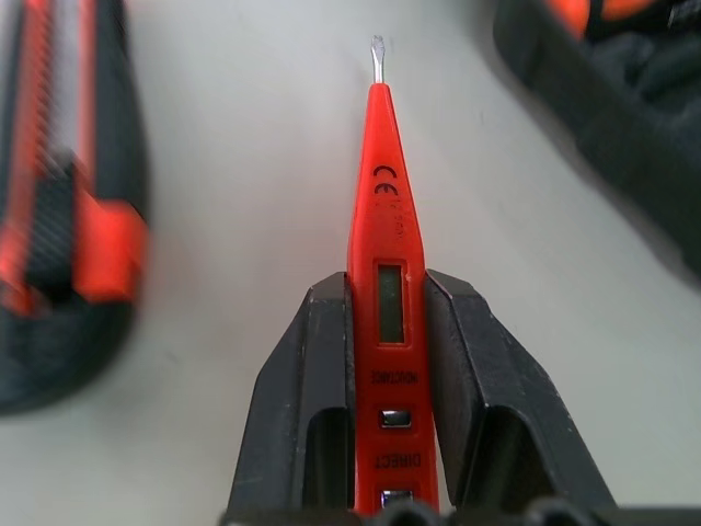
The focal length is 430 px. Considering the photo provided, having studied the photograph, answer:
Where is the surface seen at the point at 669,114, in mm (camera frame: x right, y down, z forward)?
(78, -37, 105)

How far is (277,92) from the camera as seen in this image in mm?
125

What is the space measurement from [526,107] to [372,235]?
7.0cm

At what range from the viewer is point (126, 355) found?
9.7 centimetres

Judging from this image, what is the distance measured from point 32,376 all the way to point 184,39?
0.101m

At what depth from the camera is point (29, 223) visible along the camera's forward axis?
3.57 inches

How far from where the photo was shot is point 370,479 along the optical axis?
0.259 ft

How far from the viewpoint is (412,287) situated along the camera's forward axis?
8.9 cm

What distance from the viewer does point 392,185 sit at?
99mm

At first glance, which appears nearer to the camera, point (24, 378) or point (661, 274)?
point (24, 378)

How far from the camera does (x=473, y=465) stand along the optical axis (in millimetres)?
64

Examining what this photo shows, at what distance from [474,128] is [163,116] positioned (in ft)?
0.285

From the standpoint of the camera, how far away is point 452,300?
77 millimetres

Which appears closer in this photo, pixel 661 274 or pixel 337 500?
pixel 337 500

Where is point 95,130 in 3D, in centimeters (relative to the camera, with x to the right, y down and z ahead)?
(-6.0, -3.2, 10.2)

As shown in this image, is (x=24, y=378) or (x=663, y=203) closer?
(x=24, y=378)

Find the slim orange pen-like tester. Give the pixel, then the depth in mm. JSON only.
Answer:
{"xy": [381, 274], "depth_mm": 89}

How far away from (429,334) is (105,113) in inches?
3.70
